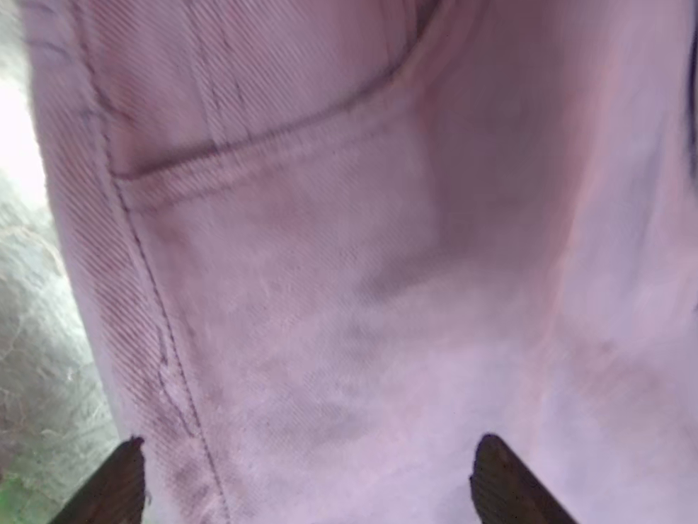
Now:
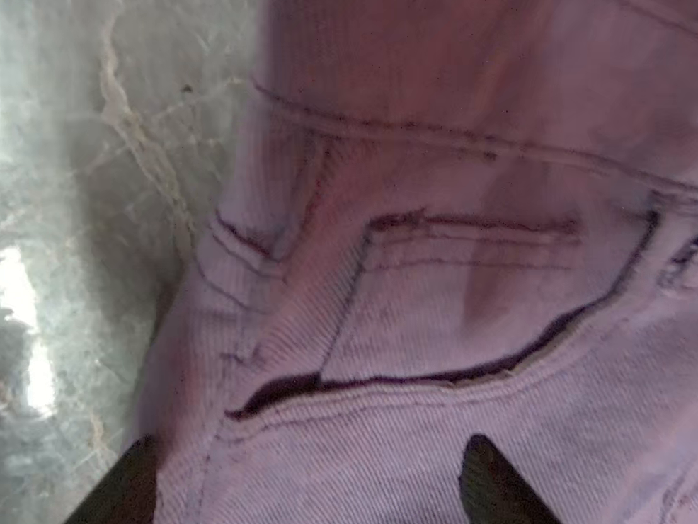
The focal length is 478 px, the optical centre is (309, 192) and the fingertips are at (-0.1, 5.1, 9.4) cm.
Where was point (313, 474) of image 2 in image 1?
[261, 251]
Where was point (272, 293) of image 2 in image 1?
[92, 36]
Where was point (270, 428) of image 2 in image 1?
[183, 201]
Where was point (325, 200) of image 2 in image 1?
out of view
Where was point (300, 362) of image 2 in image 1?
[177, 124]
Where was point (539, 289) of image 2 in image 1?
out of view
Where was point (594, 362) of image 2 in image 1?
[485, 34]
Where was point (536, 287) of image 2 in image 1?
out of view
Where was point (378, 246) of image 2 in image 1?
out of view
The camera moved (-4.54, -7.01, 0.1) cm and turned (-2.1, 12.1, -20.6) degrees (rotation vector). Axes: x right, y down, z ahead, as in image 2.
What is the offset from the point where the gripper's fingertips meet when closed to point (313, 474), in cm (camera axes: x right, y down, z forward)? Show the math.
Match in image 1: (261, 251)
Lens distortion: small
With the camera's turn undone = (261, 251) rotated by (2.1, -12.1, 20.6) degrees = (142, 196)
Shift in y = 196 - 474 = -278 px
Pixels from centre = 196 - 192 = 4 px
Depth = (focal length * move down - pixels from centre * move ahead) / shift = (478 * (-7.01) - 4 * 0.1) / (-278) = (-3350.78 - 0.4) / (-278) = -3351.18 / (-278) = 12.1 cm
Right of the camera ≈ 0.1 cm
Down from the camera ≈ 6.7 cm
From the fingertips = (right, down, depth) - fingertips = (0.1, 6.7, 12.1) - (-0.1, 5.1, 9.4) = (0.2, 1.6, 2.7) cm
If I closed now, would that point be between the fingertips? no
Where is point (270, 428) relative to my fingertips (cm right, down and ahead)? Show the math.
Match in image 1: (183, 201)
Lens distortion: small
With the camera's turn undone = (183, 201) rotated by (2.1, -12.1, 20.6) degrees = (78, 116)
Shift in y = 116 - 428 = -312 px
Pixels from centre = 116 - 192 = -76 px
Depth = (focal length * move down - pixels from centre * move ahead) / shift = (478 * (-7.01) - (-76) * 0.1) / (-312) = (-3350.78 - (-7.6)) / (-312) = -3343.18 / (-312) = 10.7 cm
Right of the camera ≈ -0.9 cm
Down from the camera ≈ 4.9 cm
From the fingertips = (right, down, depth) - fingertips = (-0.9, 4.9, 10.7) - (-0.1, 5.1, 9.4) = (-0.8, -0.2, 1.3) cm
If I closed now, would that point be between the fingertips? maybe
